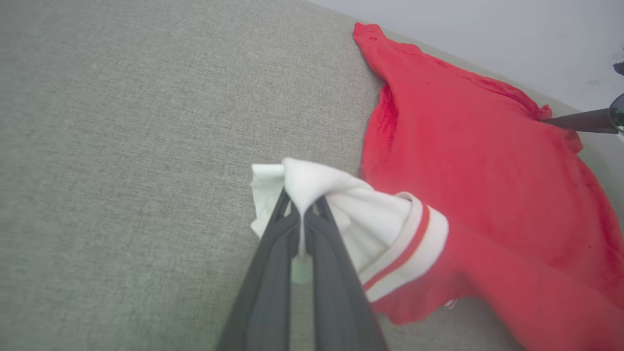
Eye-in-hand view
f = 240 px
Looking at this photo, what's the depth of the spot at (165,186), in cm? 14.8
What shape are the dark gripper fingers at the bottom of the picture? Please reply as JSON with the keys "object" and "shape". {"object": "gripper fingers", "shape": "long and tapered, narrowing toward the tips"}
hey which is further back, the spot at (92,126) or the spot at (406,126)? spot at (406,126)
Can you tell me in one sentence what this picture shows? A dark gripper holds the white, striped end of a red garment or cloth over a grey fabric-like surface, while another dark tool touches the red cloth at the right.
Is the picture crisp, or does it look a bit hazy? It looks hazy, with soft, washed-out contrast.
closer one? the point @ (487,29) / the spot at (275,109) spot at (275,109)
